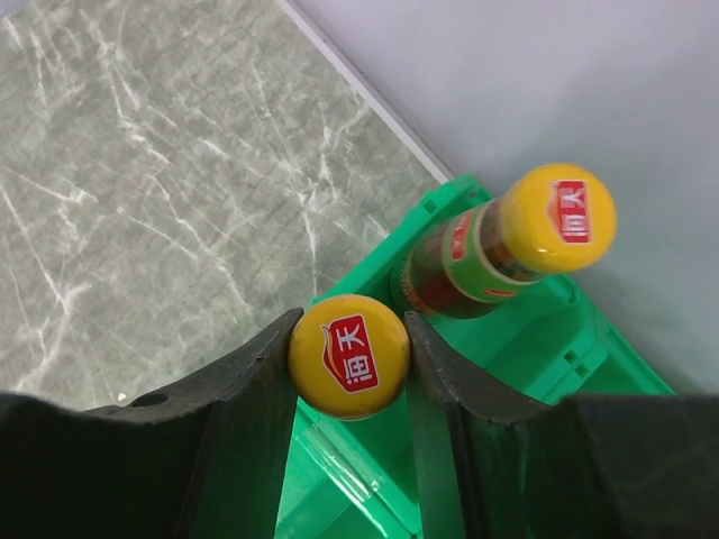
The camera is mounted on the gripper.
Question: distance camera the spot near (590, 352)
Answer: 9.5 in

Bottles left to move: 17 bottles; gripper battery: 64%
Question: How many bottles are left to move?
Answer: There are 17 bottles left to move.

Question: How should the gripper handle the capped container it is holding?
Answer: Grip it firmly but gently and keep it upright so it doesn't slip or tip over.

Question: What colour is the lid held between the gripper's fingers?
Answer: The lid is yellow.

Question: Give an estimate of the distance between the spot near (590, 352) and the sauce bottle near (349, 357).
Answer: 7.0 in

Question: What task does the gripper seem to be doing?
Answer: Moving bottles into or out of a container

